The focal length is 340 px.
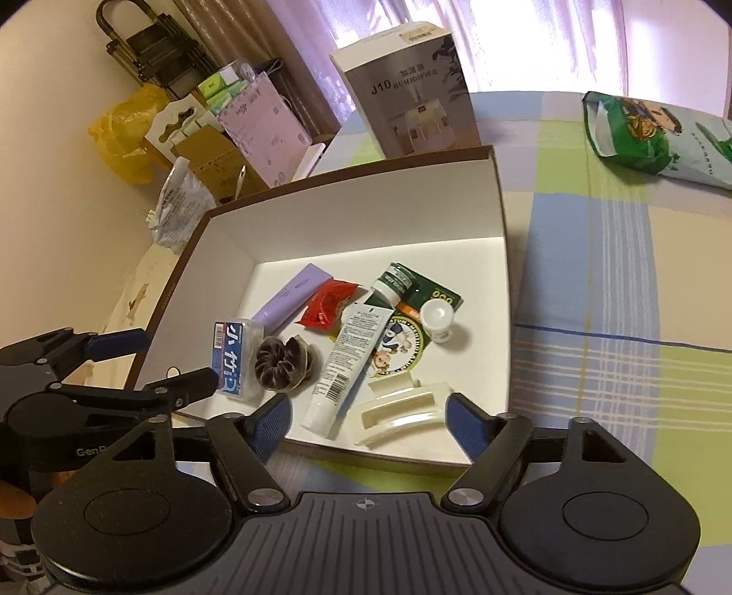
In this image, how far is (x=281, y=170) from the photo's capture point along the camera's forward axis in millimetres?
1166

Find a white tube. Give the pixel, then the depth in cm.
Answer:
[350,362], 31.2 cm

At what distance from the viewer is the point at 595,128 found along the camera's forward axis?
0.324 m

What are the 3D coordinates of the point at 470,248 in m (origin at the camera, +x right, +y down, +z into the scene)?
(0.111, -0.073, 0.345)

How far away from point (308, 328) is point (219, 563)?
0.342 m

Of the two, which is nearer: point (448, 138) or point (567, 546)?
point (567, 546)

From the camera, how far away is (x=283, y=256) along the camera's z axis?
444 mm

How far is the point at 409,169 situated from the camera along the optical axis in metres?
0.285

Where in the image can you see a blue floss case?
(231,355)

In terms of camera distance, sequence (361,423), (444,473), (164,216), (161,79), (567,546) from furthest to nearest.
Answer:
(161,79) → (164,216) → (361,423) → (444,473) → (567,546)

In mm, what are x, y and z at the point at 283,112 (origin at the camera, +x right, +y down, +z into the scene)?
(-328, -825, 1175)

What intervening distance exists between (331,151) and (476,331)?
433mm

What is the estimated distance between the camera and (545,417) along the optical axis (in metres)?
0.238

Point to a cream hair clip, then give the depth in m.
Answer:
(403, 412), 0.270 m

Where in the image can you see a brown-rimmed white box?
(501,220)

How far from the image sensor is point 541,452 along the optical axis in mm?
77

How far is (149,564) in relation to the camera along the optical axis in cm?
3.4

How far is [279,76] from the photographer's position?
1352 millimetres

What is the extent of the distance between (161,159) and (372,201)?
1216 millimetres

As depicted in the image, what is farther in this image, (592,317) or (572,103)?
(572,103)

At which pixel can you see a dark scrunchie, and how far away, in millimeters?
(284, 364), 321 millimeters

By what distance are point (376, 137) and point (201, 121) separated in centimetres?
86.3
